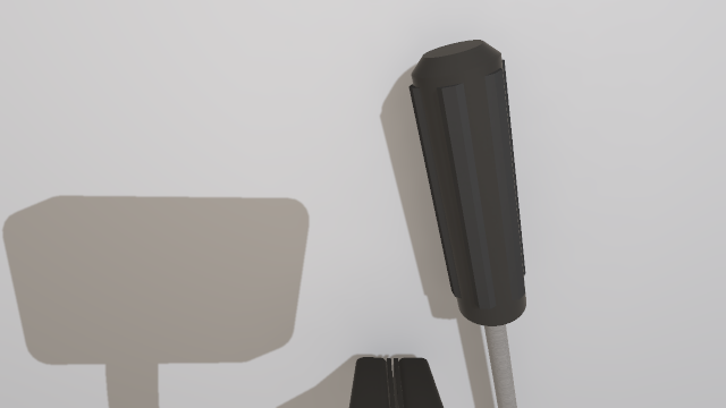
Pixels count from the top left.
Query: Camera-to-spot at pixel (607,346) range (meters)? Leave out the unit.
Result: 0.138
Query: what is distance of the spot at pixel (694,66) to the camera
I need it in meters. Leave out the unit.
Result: 0.097
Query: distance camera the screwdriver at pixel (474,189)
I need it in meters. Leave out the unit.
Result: 0.087
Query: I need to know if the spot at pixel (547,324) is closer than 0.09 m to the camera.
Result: No.
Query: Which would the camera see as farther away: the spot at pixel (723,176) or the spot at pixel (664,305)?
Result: spot at pixel (664,305)
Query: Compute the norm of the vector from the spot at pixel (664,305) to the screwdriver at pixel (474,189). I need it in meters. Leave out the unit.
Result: 0.092
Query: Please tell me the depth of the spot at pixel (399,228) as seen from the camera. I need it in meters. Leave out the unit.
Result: 0.113
